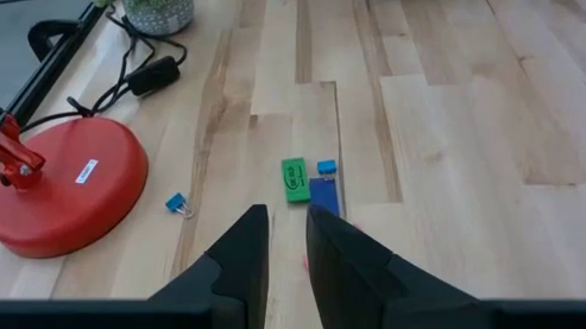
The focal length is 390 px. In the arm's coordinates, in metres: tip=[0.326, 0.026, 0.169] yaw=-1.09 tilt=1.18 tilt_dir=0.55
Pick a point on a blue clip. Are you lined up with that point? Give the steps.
Blue clip: pixel (178, 206)
Where the gripper would land if lowered vertically: below the image
Error right in the image ≈ -0.099 m
Error up in the image ≈ 0.142 m
Image right, in the arm's axes = (cos(yaw), sin(yaw)) = (cos(-1.09), sin(-1.09)) = (0.462, -0.887)
Image up, in the arm's axes = (-sin(yaw), cos(yaw)) = (0.887, 0.462)
Move = error right · image right + error up · image up = -0.099 · (0.462, -0.887) + 0.142 · (0.887, 0.462) = (0.080, 0.153) m
New position = tip + move = (0.326, 0.026) + (0.080, 0.153) = (0.406, 0.179) m
Distance to move = √(0.080² + 0.153²) = 0.173 m
Lined up (within 0.02 m)? 0.173 ≥ 0.02, so no
